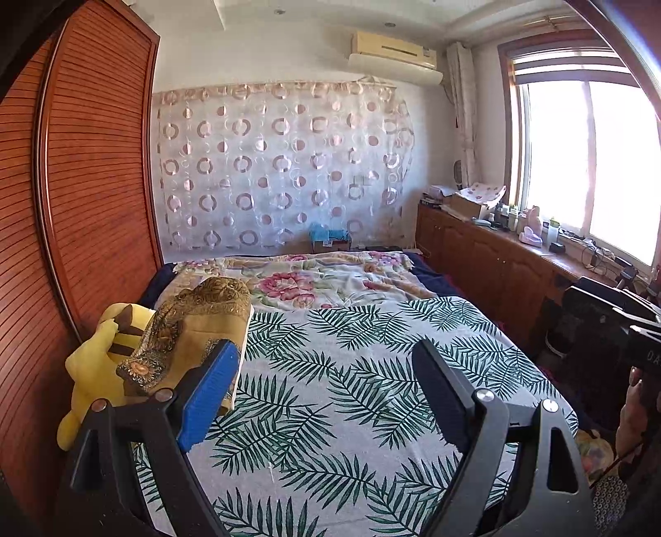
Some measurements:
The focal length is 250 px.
Okay, the circle-patterned curtain at <281, 165> versus the folded yellow-brown patterned cloth at <198, 331>: which one's closer to the camera?
The folded yellow-brown patterned cloth.
nearer the camera? the floral blanket at <330, 281> or the palm-leaf sheet at <351, 384>
The palm-leaf sheet.
Check whether the distance from the camera to the low wooden cabinet at <495, 264> exceeds 0.6 m. Return a boolean.
True
Which sits closer to the camera, the spot at <117, 253> or the spot at <155, 167>, in this frame?
The spot at <117, 253>.
Which one is deeper in the image, the spot at <268, 215> or the spot at <502, 273>?
The spot at <268, 215>.
Are the camera and the spot at <324, 231> separated by more than 4.5 m? Return a boolean.
False
So how far away from us is the spot at <439, 197> in this picture? Round it.
Roughly 1.9 m.
I'd like the distance from the camera to the spot at <423, 158>. Round it.
Roughly 2.0 m.
